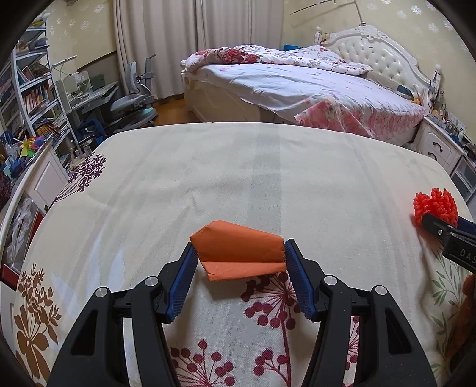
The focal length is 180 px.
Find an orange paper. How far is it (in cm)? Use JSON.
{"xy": [232, 251], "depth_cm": 10.7}
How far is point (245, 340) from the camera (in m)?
0.092
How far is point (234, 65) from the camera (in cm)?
84.0
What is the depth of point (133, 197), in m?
0.176
